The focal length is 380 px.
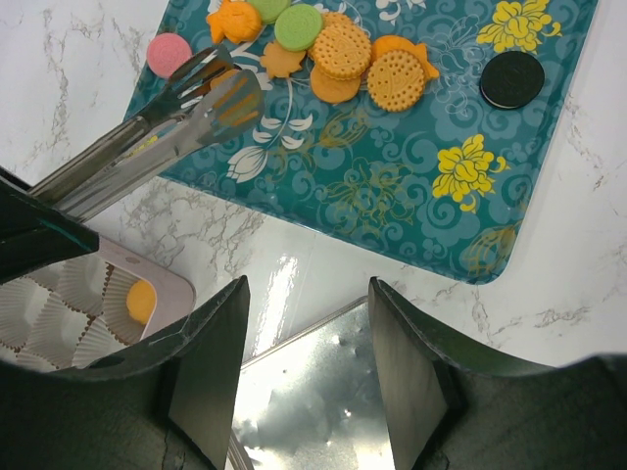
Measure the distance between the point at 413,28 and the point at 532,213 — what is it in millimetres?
189

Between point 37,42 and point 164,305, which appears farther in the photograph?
point 37,42

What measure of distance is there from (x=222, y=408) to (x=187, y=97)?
0.709ft

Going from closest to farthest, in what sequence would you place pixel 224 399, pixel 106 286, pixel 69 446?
pixel 69 446
pixel 224 399
pixel 106 286

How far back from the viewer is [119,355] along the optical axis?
79 millimetres

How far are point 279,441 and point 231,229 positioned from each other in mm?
191

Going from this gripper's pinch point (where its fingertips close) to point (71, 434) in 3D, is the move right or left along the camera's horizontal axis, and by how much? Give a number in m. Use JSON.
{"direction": "left", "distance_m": 0.028}

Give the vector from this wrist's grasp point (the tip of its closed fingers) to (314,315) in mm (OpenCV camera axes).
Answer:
(5, 49, 183)

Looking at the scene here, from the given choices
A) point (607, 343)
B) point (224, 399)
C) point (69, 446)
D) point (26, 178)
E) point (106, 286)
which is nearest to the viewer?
point (69, 446)

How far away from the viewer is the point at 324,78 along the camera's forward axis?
32.5 cm

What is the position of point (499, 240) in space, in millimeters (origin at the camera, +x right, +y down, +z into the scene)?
(148, 4, 301)

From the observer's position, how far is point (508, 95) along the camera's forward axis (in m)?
0.301

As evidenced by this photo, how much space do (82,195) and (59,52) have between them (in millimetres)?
313

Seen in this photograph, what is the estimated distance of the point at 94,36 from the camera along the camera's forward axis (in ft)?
1.399

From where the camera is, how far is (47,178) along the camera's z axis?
0.231 meters

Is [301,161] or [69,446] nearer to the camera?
[69,446]

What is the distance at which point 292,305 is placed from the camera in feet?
1.108

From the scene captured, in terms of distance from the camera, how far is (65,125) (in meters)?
0.422

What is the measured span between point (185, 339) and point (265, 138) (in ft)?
0.959

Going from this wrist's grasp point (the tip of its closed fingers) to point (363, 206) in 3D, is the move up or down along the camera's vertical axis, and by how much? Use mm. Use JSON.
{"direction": "up", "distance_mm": 46}

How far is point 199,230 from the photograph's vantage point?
0.368m

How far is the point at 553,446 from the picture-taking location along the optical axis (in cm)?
4.2

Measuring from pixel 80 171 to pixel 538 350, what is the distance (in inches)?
13.51

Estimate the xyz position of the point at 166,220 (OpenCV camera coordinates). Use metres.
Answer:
(-0.144, -0.015, 0.378)

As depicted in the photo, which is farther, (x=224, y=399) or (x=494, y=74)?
(x=494, y=74)

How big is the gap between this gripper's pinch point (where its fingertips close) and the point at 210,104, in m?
0.154

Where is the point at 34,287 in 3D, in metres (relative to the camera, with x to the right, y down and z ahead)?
(-0.289, 0.054, 0.396)
